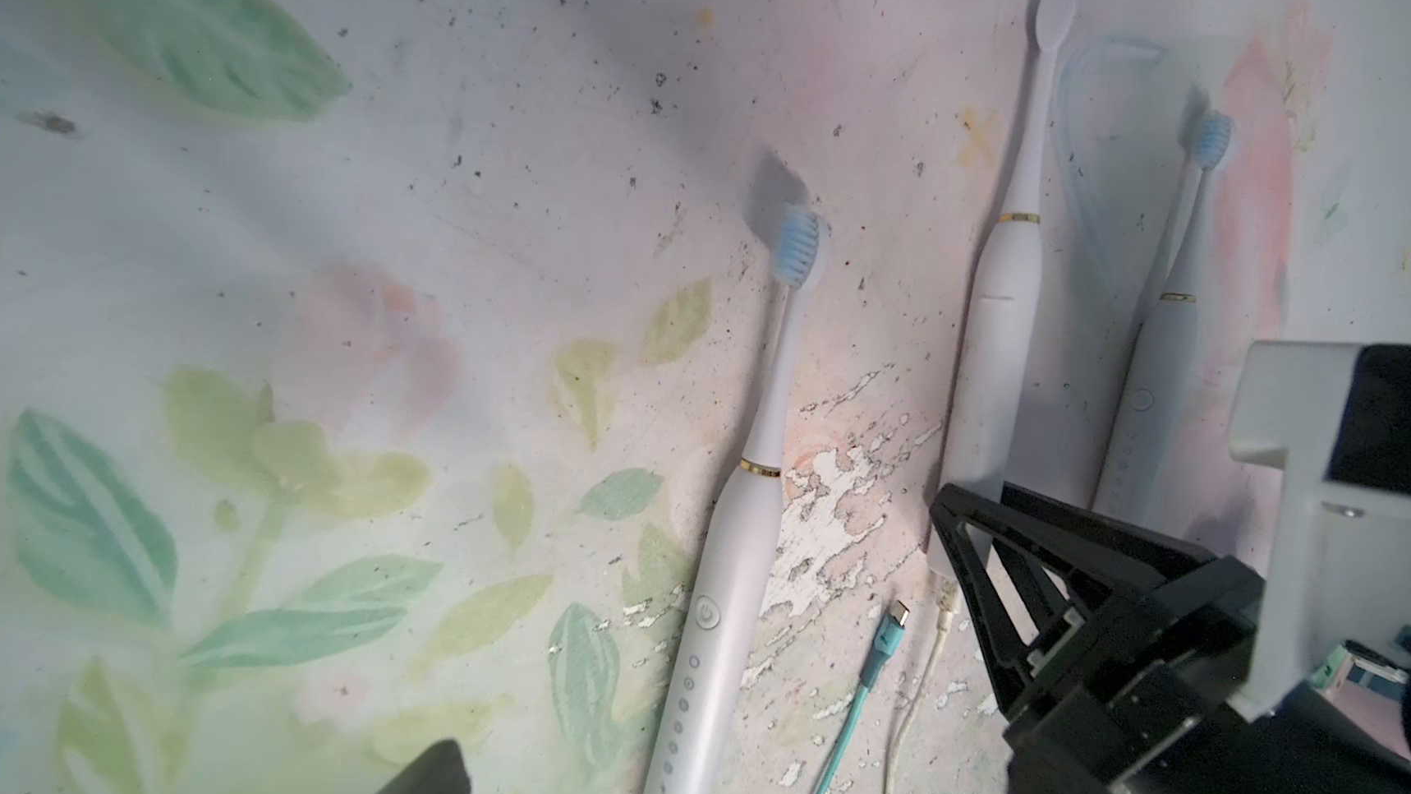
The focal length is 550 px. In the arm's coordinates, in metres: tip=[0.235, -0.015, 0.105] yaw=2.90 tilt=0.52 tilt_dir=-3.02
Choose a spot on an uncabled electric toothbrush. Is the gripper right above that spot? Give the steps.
Uncabled electric toothbrush: at (746, 518)
Where the gripper would land: (596, 524)
Error right in the image ≈ 0.044 m
Error up in the image ≈ 0.000 m
Image right, in the arm's axes = (cos(yaw), sin(yaw)) = (cos(2.90), sin(2.90)) = (-0.971, 0.239)
Image up, in the arm's axes = (-sin(yaw), cos(yaw)) = (-0.239, -0.971)
Move = error right × image right + error up × image up = 0.044 × (-0.971, 0.239) + 0.000 × (-0.239, -0.971) = (-0.043, 0.011) m
Goal = tip + move = (0.235, -0.015) + (-0.043, 0.011) = (0.192, -0.004) m
Distance to move = √((-0.043)² + 0.011²) = 0.044 m
Lined up (within 0.02 m)? 0.044 ≥ 0.02, so no
